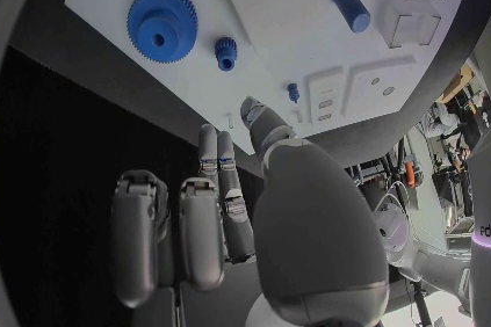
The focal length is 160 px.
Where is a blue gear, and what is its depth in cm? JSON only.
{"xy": [225, 49], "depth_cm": 12.3}
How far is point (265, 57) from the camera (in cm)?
15.1
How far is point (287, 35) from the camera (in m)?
0.12
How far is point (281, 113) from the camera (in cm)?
25.1
